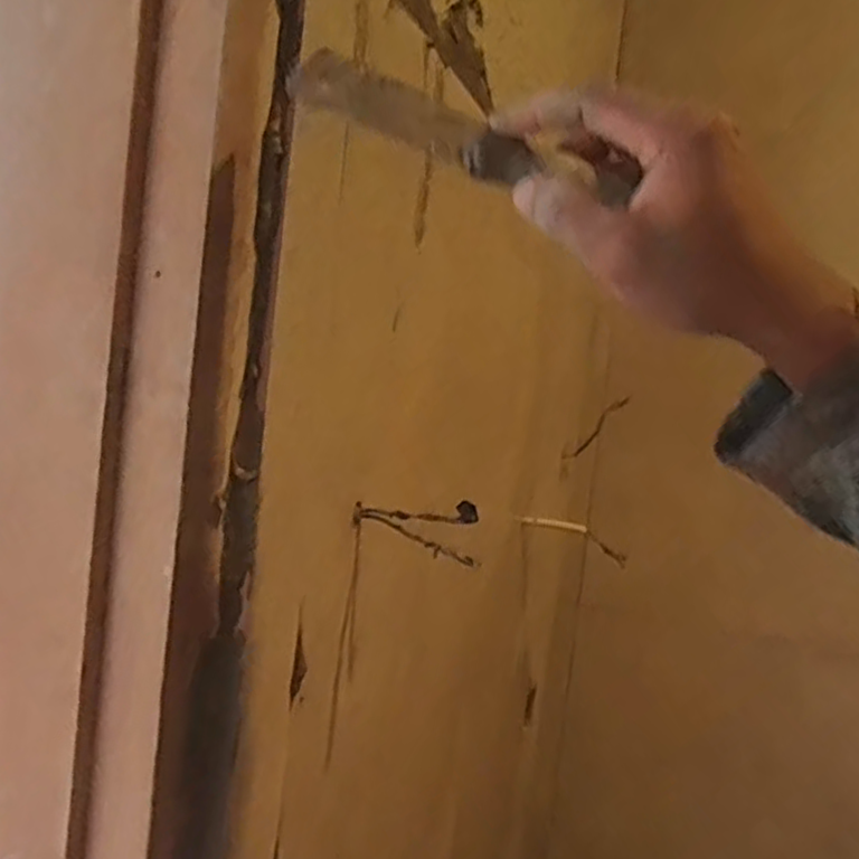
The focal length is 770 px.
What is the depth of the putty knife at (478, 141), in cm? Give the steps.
Opposite edges: (293, 69), (620, 206)
Physical size across the view ≈ 15.7 cm
Apparent size = √((620 - 293)² + (206 - 69)²) = 355 px
Distance from the camera = focal length × physical size / apparent size = 770 × 15.7 / 355 = 34.1 cm
